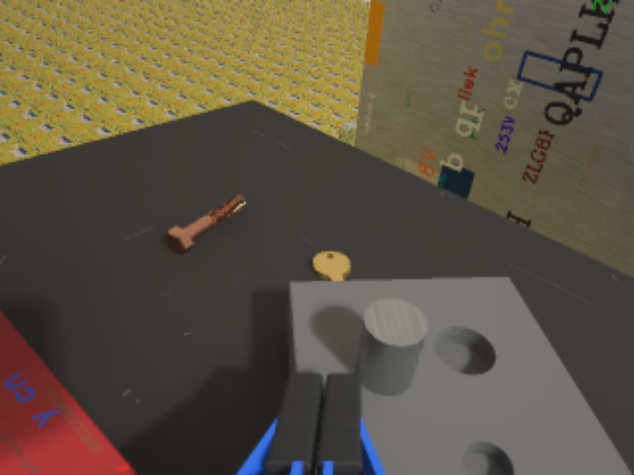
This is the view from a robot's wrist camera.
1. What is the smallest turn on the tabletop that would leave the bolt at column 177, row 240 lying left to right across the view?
roughly 58 degrees
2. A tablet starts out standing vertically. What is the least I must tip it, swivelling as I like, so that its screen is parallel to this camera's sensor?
roughly 36 degrees
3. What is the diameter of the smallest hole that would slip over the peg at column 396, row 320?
roughly 2.0 cm
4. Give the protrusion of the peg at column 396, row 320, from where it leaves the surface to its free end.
roughly 2.4 cm
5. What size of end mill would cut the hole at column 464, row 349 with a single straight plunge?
roughly 2.2 cm
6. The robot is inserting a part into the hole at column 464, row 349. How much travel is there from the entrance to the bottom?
roughly 0.9 cm
